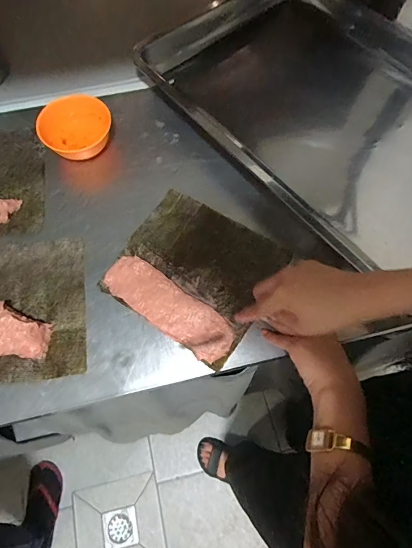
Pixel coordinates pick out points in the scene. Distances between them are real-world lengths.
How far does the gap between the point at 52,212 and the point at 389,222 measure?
1.594ft

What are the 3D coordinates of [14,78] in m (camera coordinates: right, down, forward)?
(-0.336, -0.345, 0.648)

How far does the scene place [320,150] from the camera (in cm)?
57.3

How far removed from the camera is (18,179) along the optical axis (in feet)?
1.810

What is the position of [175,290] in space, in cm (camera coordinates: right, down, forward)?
(-3.9, 2.1, 47.8)

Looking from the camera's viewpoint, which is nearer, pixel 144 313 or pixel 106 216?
pixel 144 313

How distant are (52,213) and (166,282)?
0.201 meters

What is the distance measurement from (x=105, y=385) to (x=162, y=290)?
5.31 inches

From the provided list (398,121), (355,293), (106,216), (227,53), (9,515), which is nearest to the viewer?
(355,293)

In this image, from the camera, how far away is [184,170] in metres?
0.563

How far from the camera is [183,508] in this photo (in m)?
1.122

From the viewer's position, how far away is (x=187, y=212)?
21.04 inches

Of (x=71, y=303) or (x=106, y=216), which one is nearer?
(x=71, y=303)

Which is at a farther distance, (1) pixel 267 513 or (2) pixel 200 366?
(1) pixel 267 513

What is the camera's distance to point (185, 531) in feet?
3.619

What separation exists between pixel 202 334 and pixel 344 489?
22.0cm

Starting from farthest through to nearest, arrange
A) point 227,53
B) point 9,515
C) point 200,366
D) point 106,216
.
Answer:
point 9,515 → point 227,53 → point 106,216 → point 200,366

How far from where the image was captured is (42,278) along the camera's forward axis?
495 millimetres

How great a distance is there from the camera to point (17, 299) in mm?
485

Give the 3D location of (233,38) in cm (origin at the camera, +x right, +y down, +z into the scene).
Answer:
(4.9, -42.2, 66.0)

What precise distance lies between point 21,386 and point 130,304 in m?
0.159

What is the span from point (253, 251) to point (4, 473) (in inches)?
41.76

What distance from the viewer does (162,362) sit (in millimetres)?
453
